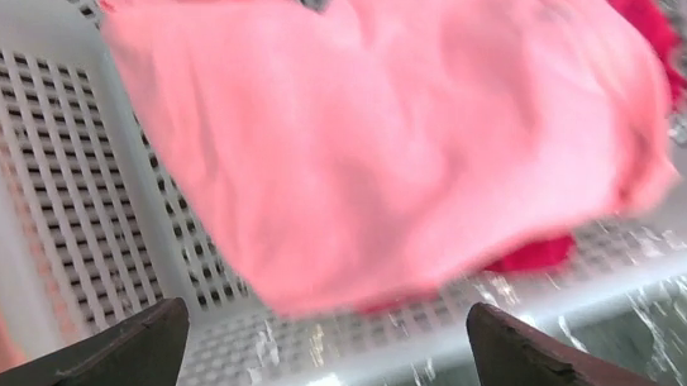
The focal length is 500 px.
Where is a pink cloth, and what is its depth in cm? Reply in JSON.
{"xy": [468, 109], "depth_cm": 21.5}
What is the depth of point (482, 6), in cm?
22.2
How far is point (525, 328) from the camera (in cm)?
11.9
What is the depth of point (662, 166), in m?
0.205
